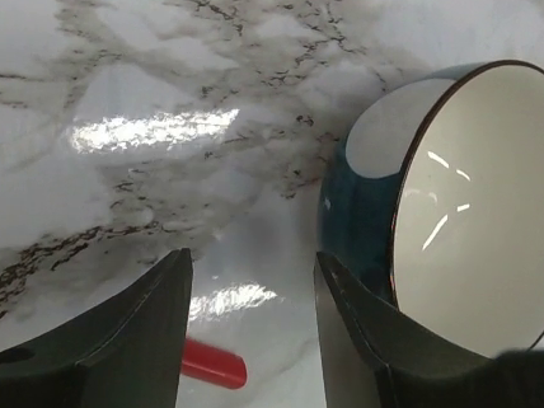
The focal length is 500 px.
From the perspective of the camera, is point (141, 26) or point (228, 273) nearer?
point (141, 26)

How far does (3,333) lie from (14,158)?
0.053 meters

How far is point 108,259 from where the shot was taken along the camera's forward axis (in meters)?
0.164

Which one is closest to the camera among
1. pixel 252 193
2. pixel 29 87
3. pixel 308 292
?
pixel 29 87

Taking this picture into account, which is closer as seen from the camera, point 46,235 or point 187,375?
point 46,235

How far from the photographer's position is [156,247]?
0.172 metres

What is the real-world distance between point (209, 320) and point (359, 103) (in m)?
0.109

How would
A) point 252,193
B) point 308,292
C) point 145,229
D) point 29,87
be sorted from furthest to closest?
point 308,292 → point 252,193 → point 145,229 → point 29,87

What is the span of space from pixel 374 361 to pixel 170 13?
5.38 inches

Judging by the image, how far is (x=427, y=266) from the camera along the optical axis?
0.678 ft

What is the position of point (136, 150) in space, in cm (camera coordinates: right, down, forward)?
(-4.5, -1.8, 16.5)

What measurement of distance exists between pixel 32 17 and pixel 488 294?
0.632ft

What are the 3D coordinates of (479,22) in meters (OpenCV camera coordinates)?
(0.104, -0.091, 0.246)

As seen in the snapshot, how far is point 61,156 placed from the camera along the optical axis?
15.2 cm

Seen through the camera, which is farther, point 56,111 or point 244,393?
point 244,393

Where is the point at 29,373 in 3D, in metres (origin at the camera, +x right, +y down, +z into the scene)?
(-0.030, 0.021, 0.061)

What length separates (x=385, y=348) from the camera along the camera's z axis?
0.251 feet

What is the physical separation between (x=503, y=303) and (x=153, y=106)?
0.156 m

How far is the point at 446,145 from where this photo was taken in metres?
0.197

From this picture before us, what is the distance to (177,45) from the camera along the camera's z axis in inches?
6.58

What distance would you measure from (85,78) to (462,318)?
0.163m

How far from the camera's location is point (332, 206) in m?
0.169

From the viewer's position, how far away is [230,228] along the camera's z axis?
7.35 inches
